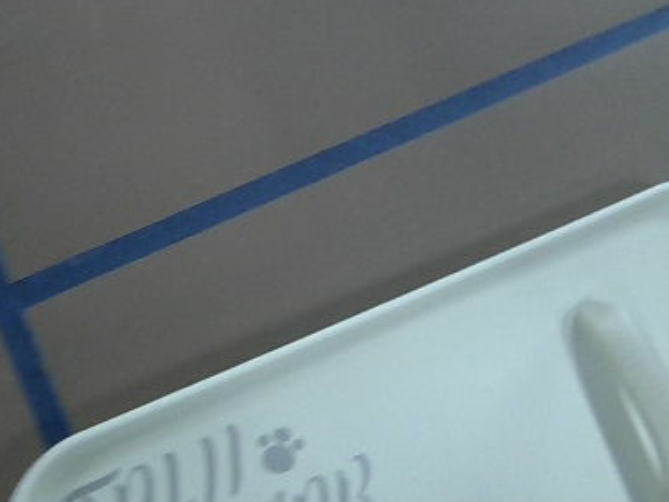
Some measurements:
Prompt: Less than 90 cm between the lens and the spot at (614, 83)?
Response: Yes.

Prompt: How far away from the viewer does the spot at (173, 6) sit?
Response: Roughly 31 cm.

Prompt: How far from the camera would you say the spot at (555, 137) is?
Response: Roughly 35 cm.

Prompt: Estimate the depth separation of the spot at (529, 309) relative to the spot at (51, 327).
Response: Roughly 6 cm.

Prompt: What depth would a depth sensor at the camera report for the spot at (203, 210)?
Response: Roughly 30 cm.

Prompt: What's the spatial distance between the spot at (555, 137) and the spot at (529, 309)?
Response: Roughly 7 cm.

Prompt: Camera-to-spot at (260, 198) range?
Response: Roughly 31 cm.

